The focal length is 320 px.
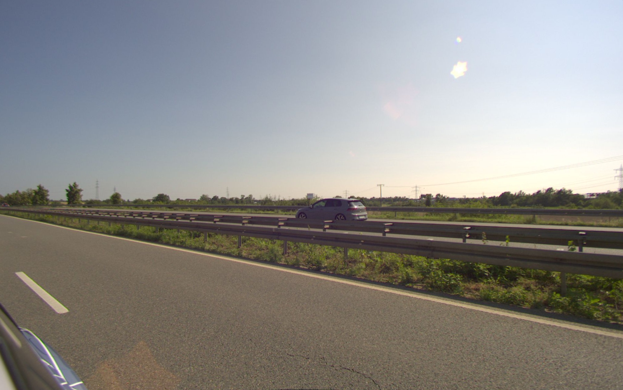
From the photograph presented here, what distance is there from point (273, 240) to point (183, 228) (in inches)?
140

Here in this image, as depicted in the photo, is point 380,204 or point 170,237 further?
point 380,204

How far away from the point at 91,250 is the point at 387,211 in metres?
11.5

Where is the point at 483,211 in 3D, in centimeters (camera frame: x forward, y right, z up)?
(1867, 1023, -99)

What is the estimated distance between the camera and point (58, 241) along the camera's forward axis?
11.9 meters

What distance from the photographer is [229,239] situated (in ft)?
37.1

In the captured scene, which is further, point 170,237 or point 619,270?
point 170,237

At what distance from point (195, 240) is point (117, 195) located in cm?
6770

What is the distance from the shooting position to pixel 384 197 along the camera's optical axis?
15.7 meters

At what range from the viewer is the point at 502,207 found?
18095 millimetres

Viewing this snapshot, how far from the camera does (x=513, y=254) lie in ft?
16.2

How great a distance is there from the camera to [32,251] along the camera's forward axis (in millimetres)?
9591

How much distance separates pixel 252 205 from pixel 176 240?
21.6 m

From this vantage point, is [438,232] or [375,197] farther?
[375,197]

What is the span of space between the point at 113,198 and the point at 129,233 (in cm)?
6459

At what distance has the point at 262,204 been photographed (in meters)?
37.8

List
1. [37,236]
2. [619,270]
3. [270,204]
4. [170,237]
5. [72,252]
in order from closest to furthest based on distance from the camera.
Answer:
1. [619,270]
2. [72,252]
3. [170,237]
4. [37,236]
5. [270,204]

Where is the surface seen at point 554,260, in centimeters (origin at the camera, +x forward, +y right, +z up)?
(458, 350, -92)

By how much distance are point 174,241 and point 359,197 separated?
29.1 feet

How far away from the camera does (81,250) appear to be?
383 inches

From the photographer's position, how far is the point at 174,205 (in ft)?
172

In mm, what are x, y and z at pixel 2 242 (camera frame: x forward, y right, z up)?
(11904, -11175, -1744)

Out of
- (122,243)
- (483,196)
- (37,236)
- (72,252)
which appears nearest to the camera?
(72,252)
